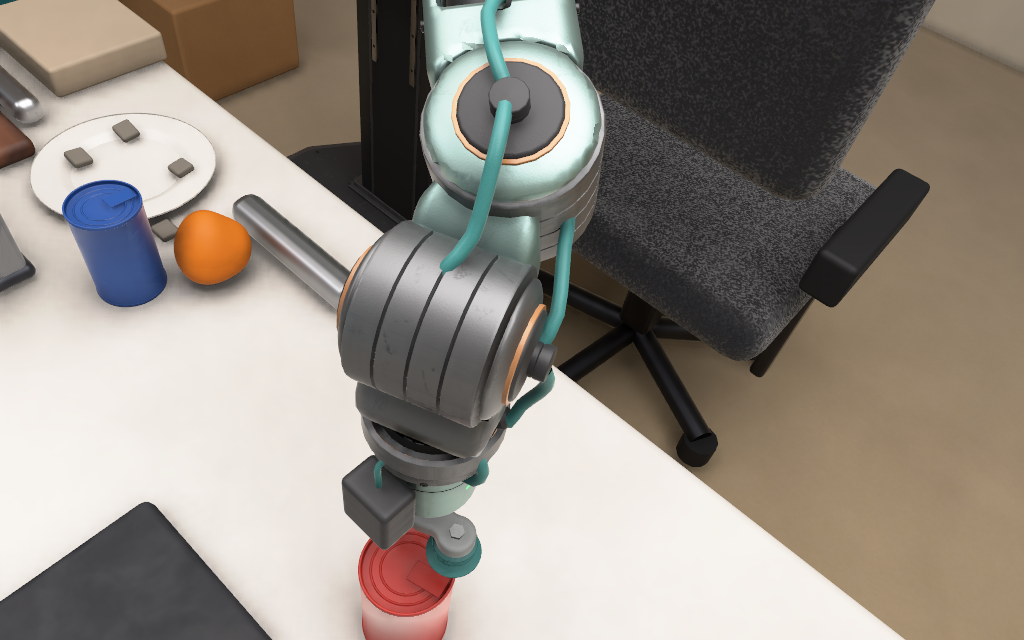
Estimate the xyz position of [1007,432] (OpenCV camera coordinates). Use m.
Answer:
(1.093, 0.248, 1.665)

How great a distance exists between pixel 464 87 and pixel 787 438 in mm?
1462

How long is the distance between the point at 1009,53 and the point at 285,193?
2948mm

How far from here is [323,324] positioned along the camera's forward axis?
71.2 centimetres

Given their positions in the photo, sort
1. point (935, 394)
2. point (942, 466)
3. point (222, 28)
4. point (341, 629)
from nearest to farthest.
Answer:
point (341, 629) < point (942, 466) < point (935, 394) < point (222, 28)

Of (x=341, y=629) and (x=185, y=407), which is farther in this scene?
(x=185, y=407)

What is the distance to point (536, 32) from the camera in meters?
0.31

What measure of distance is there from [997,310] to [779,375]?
691mm

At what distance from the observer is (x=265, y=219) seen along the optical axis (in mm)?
743

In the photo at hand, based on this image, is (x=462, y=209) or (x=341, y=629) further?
(x=341, y=629)

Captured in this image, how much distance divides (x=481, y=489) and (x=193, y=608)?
228mm

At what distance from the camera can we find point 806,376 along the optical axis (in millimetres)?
1695

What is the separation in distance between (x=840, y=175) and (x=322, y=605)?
3.851 feet

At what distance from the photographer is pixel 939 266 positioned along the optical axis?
6.554ft

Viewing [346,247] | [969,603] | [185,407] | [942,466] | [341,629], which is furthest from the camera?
[942,466]

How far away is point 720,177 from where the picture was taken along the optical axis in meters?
1.30

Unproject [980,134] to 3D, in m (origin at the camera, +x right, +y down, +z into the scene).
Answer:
(1.518, -0.601, 2.446)

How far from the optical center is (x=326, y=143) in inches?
78.78

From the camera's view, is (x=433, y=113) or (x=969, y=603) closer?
(x=433, y=113)

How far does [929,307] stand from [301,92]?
5.793ft

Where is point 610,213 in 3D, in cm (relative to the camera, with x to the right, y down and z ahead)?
(15.7, -17.0, 120.2)

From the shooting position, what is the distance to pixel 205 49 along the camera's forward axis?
6.331 ft

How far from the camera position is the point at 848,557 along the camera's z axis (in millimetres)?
1422
